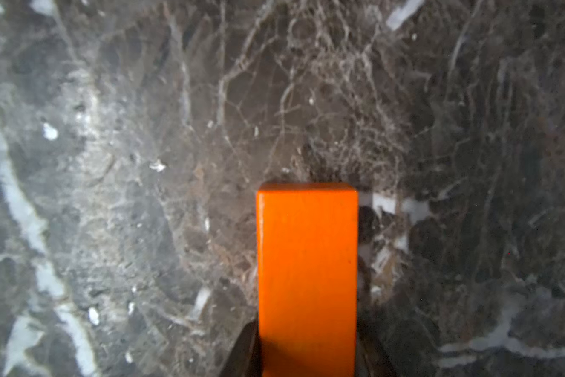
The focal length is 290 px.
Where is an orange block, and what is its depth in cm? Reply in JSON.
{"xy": [307, 215], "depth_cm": 7.9}
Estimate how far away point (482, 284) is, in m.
0.105
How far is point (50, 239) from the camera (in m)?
0.087
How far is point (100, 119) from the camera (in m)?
0.085
